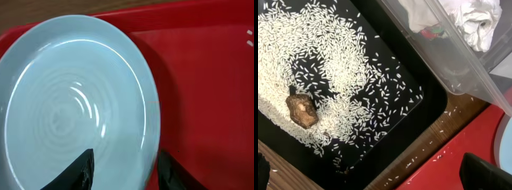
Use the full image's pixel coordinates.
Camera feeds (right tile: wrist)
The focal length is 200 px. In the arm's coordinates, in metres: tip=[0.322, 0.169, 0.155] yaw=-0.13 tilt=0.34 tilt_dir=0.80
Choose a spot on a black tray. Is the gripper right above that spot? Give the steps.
Black tray: pixel (414, 123)
Spot straight below the gripper: (336, 95)
Error right in the picture: about 0.101 m
Error up in the picture: about -0.037 m
Picture right, in the arm's axes = (cos(yaw), sin(yaw)) = (cos(-0.13), sin(-0.13)) = (0.992, -0.130)
Picture up, in the arm's axes = (-sin(yaw), cos(yaw)) = (0.130, 0.992)
Move = error right * picture right + error up * picture up = 0.101 * (0.992, -0.130) + (-0.037) * (0.130, 0.992) = (0.095, -0.050) m
New position = tip + move = (0.322, 0.169) + (0.095, -0.050) = (0.417, 0.119) m
Distance to move = sqrt(0.095^2 + (-0.050)^2) = 0.107 m
Lined up (within 0.02 m)? 0.107 >= 0.02, so no
